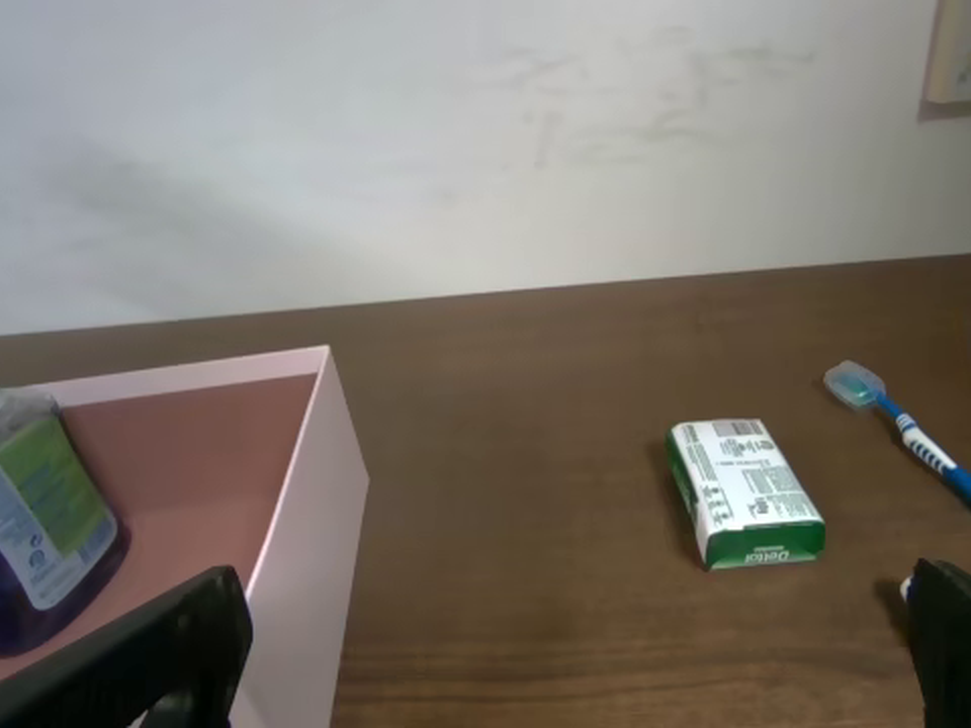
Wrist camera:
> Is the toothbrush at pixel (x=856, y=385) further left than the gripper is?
no
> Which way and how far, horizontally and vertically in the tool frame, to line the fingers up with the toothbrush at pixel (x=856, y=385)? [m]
right 0.188 m and down 0.117 m
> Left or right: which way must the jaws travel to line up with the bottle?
left
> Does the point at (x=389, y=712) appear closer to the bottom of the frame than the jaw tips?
yes
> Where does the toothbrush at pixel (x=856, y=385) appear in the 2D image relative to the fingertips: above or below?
above
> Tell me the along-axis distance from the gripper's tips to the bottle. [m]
0.157 m
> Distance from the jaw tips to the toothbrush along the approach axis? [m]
0.306 m
